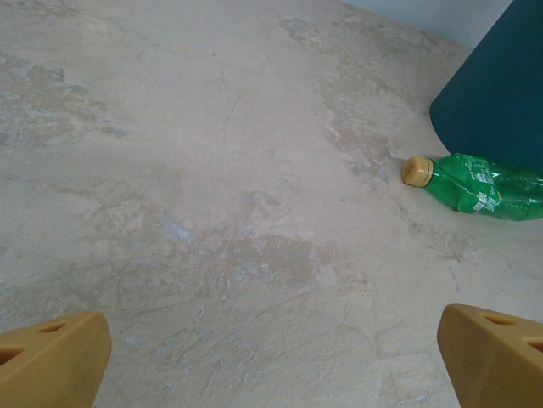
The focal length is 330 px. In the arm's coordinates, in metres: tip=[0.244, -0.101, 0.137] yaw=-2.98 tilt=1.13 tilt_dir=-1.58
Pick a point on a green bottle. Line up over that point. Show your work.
Green bottle: at (468, 183)
Where the gripper would land: (195, 384)
Offset right in the picture ~ 0.249 m
Offset up in the picture ~ 0.191 m
Picture right, in the arm's axes = (cos(yaw), sin(yaw)) = (cos(-2.98), sin(-2.98)) = (-0.987, -0.161)
Picture up, in the arm's axes = (-sin(yaw), cos(yaw)) = (0.161, -0.987)
Move = offset right * picture right + offset up * picture up = 0.249 * (-0.987, -0.161) + 0.191 * (0.161, -0.987) = (-0.215, -0.229) m
New position = tip + move = (0.244, -0.101) + (-0.215, -0.229) = (0.029, -0.330) m
Length of the move = sqrt((-0.215)**2 + (-0.229)**2) = 0.314 m
Lined up before moving (within 0.02 m)? 0.314 >= 0.02, so no
